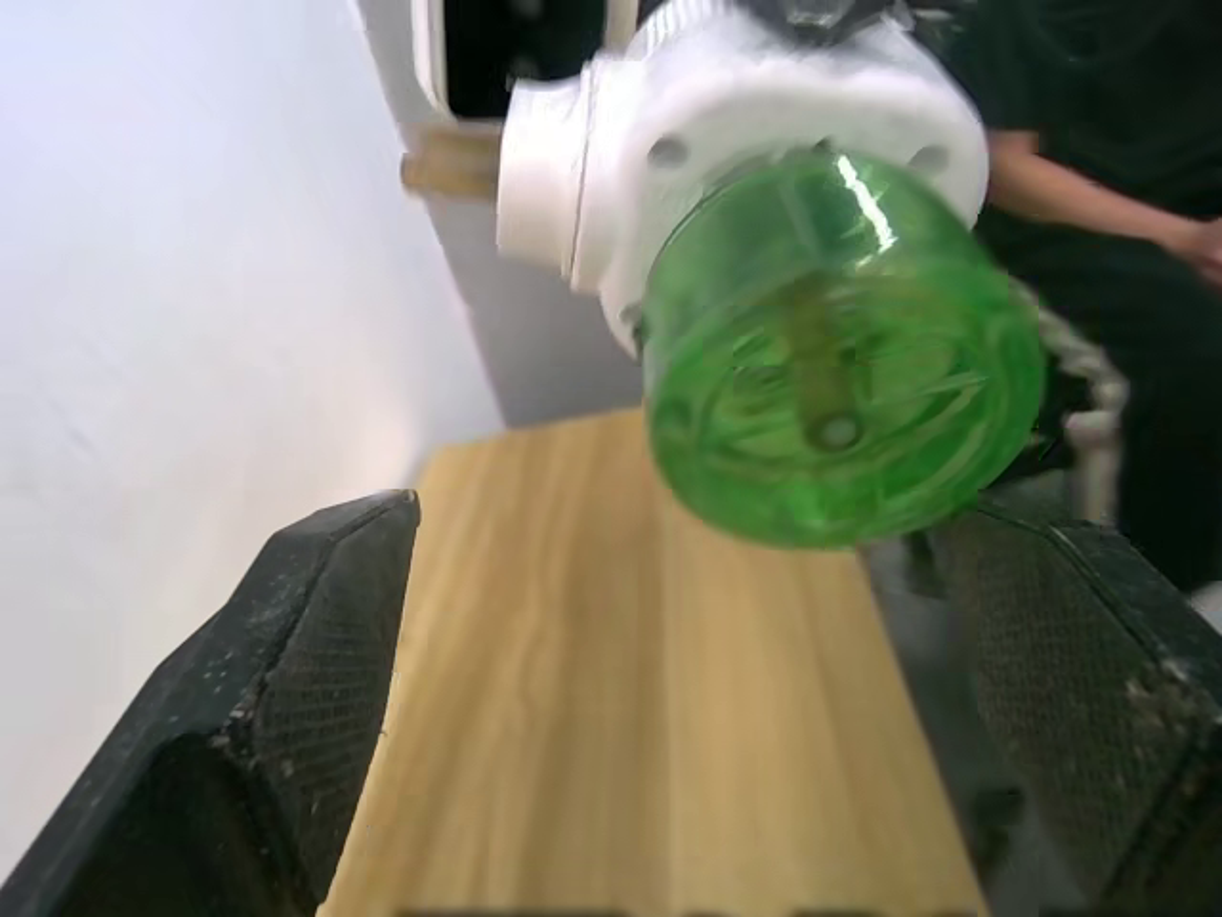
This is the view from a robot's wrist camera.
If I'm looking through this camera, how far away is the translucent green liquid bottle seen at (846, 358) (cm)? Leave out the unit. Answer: 8
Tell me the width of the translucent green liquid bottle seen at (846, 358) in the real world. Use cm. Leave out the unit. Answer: 4
